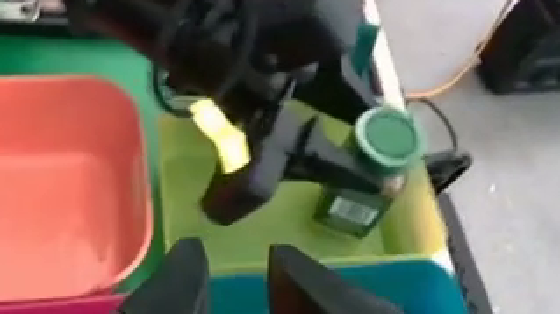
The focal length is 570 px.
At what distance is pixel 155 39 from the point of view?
30.2 cm

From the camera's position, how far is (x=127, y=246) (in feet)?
1.231

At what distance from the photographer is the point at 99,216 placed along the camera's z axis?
0.397m

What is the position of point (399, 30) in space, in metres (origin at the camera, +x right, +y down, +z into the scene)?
(0.379, -0.414, 1.962)

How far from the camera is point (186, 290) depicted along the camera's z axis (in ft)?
0.265

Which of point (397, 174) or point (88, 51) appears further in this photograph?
point (88, 51)

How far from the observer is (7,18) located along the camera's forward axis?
451 millimetres

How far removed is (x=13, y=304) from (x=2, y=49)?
253 millimetres

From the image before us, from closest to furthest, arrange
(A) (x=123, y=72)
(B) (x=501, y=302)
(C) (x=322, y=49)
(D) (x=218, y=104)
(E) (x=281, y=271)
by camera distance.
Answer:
(E) (x=281, y=271), (C) (x=322, y=49), (D) (x=218, y=104), (A) (x=123, y=72), (B) (x=501, y=302)

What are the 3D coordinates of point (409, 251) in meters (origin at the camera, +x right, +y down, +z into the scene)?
(0.086, 0.065, 0.406)

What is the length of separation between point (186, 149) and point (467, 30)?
180.6 centimetres

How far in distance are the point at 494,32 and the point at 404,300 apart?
1.625m

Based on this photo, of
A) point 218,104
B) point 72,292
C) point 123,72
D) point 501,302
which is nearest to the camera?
point 218,104

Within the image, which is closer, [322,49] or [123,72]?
[322,49]

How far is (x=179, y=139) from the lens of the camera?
419 mm

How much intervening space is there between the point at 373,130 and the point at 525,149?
1.576m

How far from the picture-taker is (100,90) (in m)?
0.368

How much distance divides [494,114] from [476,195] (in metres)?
0.321

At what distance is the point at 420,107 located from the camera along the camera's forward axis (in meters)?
1.788

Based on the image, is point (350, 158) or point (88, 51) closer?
point (350, 158)

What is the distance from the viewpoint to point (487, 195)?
167.3 centimetres

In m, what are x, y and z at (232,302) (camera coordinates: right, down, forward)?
(-0.032, 0.094, 0.365)

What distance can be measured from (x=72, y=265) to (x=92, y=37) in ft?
0.699
